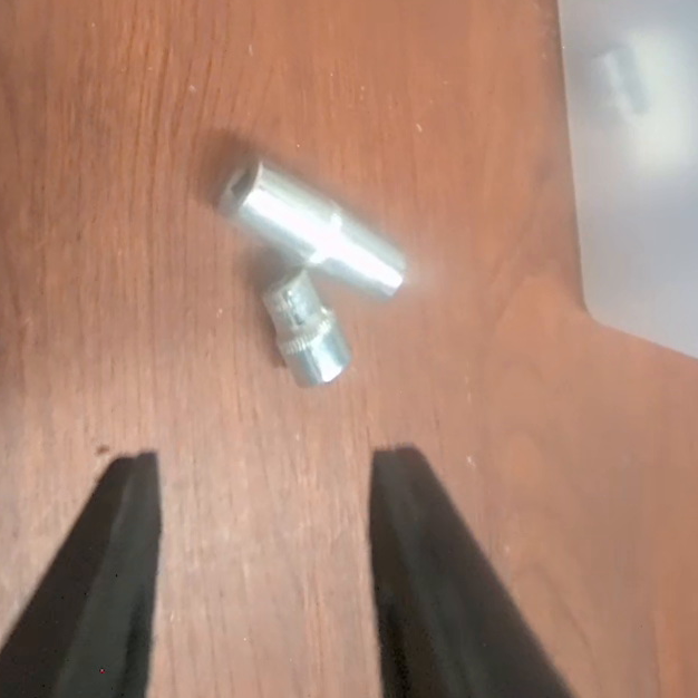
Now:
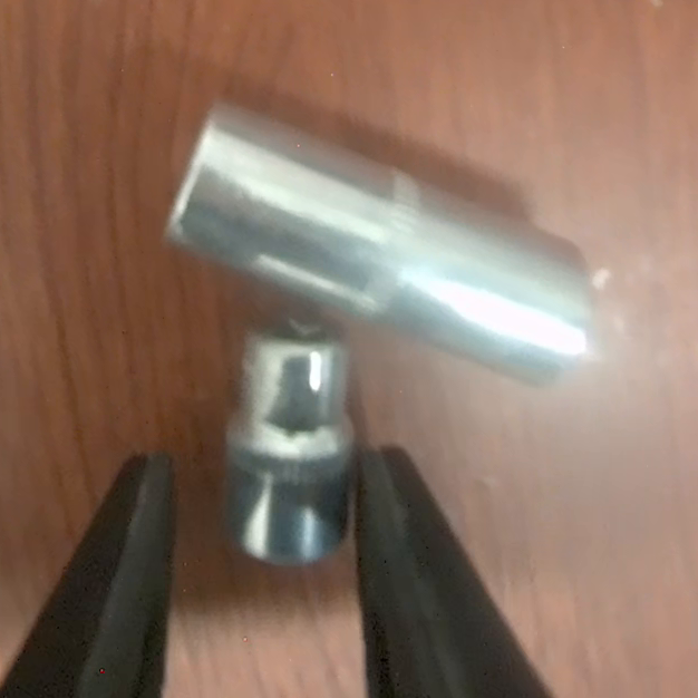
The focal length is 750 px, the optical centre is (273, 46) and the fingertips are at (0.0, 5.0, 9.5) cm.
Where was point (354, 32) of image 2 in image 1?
[303, 125]
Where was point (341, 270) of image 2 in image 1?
[311, 235]
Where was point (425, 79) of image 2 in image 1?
[331, 152]
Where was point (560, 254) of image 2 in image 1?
[389, 240]
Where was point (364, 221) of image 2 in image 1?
[320, 219]
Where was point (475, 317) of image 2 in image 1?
[358, 269]
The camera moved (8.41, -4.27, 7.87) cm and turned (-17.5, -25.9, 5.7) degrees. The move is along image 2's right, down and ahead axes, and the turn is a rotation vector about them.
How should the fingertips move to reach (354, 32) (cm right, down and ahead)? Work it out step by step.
Match in image 1: (303, 125)
Lens distortion: small
Without the rotation = (303, 125) rotated by (17.5, 25.9, -5.7) degrees = (678, -139)
Parallax in x = 678 − 354 = 324 px
Pixels from centre = 678 − 273 = 405 px
Depth = (focal length × move right − pixels from centre × move ahead) ÷ parallax = (750 × 8.41 − 405 × 7.87) ÷ 324 = (6307.5 − 3187.35) ÷ 324 = 3120.15 ÷ 324 = 9.6 cm
Right of the camera = (x − centre x) × depth ÷ focal length = (354 − 273) × 9.6 ÷ 750 = 1.0 cm
Down from the camera = (y − centre y) × depth ÷ focal length = (32 − 46) × 9.6 ÷ 750 = -0.2 cm
Offset = (right, down, depth) − fingertips = (1.0, -0.2, 9.6) − (0.0, 5.0, 9.5) = (1.0, -5.2, 0.1) cm
Between the fingers? no
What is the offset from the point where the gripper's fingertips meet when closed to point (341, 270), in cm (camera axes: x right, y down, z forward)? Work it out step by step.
Match in image 1: (311, 235)
Lens distortion: small
Without the rotation = (311, 235) rotated by (17.5, 25.9, -5.7) degrees = (690, -16)
Parallax in x = 690 − 341 = 349 px
Pixels from centre = 690 − 273 = 417 px
Depth = (focal length × move right − pixels from centre × move ahead) ÷ parallax = (750 × 8.41 − 417 × 7.87) ÷ 349 = (6307.5 − 3281.79) ÷ 349 = 3025.71 ÷ 349 = 8.7 cm
Right of the camera ≈ 0.8 cm
Down from the camera ≈ 2.4 cm
Offset = (right, down, depth) − fingertips = (0.8, 2.4, 8.7) − (0.0, 5.0, 9.5) = (0.8, -2.6, -0.8) cm
Between the fingers? no
